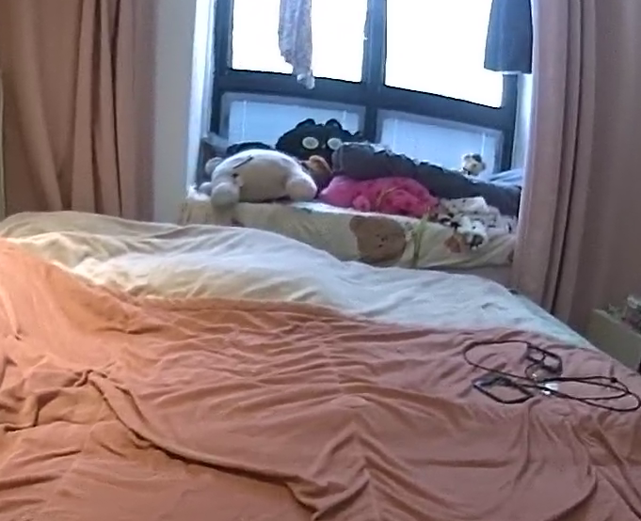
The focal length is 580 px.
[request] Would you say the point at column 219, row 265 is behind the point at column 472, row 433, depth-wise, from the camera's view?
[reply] Yes.
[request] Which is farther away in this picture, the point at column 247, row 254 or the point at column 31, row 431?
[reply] The point at column 247, row 254.
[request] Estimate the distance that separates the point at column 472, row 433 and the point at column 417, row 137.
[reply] About 6.8 feet.
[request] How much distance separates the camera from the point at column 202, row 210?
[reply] About 6.1 feet.
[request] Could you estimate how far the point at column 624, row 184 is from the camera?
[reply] About 6.0 feet.
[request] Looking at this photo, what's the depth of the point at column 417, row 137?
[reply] About 8.8 feet.
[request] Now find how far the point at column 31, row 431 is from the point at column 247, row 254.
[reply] About 2.7 feet.
